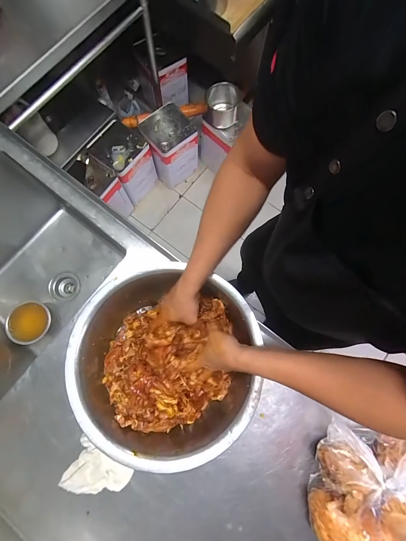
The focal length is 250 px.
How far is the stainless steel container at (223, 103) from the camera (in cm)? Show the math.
Edges: (223, 82), (223, 129)
True size: about 24.1 cm
Apparent size = 129 - 82 = 47 px
Distance from the camera = focal length * true size / apparent size = 250 * 24.1 / 47 = 128.2 cm
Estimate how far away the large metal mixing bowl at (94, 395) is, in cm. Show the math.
Edges: (169, 262), (169, 474)
True size: about 45.2 cm
Apparent size = 474 - 262 = 212 px
Distance from the camera = focal length * true size / apparent size = 250 * 45.2 / 212 = 53.3 cm
